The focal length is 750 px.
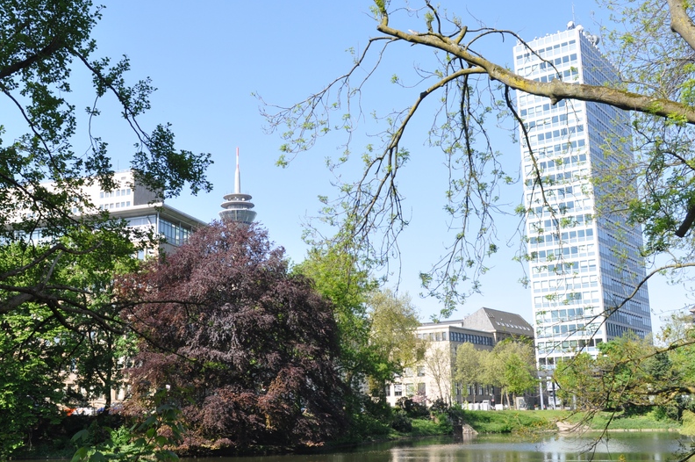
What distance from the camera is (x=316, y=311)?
33458 millimetres

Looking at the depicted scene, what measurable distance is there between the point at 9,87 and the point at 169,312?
2366cm

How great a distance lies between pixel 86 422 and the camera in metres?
30.8

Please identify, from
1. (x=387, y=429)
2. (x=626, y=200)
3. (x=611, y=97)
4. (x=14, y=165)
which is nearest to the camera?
(x=611, y=97)

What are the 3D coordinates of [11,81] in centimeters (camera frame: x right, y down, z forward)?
(-377, -168, 816)

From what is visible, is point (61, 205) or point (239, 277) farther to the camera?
point (239, 277)

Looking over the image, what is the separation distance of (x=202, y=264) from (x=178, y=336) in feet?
10.6

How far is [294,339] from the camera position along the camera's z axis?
32.8 m

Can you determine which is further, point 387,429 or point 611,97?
point 387,429

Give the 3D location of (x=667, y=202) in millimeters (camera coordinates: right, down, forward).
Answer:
(2555, -225, 6228)

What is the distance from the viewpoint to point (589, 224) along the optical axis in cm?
716

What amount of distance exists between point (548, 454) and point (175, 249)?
19616 mm

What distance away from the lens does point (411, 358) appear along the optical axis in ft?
175

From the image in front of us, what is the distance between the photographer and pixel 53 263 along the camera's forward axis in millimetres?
7926

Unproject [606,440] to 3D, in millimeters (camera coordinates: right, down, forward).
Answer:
(2813, 2286, 8349)

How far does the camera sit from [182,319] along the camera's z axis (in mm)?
30233

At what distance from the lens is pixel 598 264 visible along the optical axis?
8024mm

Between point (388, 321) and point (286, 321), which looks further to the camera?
point (388, 321)

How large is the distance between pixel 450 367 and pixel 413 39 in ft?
222

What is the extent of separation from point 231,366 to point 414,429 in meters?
23.5

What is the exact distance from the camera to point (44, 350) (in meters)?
8.68

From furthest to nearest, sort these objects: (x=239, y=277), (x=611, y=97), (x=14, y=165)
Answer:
(x=239, y=277)
(x=14, y=165)
(x=611, y=97)

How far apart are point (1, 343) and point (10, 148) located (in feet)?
70.1
